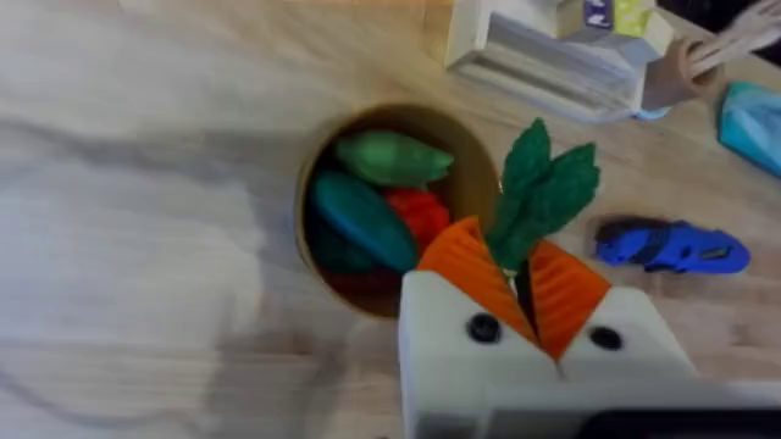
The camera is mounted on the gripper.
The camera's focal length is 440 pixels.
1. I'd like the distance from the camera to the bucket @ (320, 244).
27.9cm
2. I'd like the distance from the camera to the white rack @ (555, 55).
38.6cm
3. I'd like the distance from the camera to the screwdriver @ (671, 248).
45.0cm
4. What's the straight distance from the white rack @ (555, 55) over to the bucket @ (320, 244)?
26.9cm
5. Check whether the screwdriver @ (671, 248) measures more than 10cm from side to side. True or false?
false
